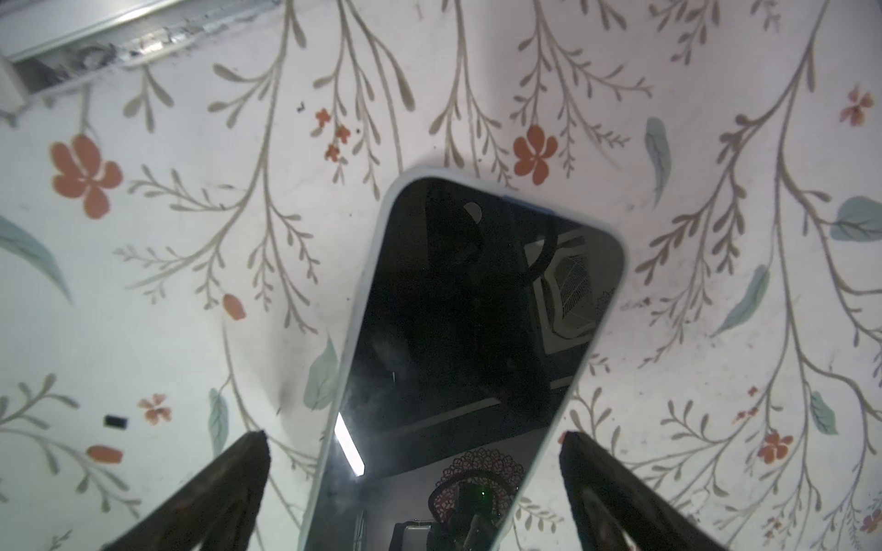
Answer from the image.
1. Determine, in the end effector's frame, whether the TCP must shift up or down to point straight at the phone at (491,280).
up
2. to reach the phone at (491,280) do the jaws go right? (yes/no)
Yes
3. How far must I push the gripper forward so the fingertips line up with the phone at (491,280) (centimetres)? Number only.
2.6
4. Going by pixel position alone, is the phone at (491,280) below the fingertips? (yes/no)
No
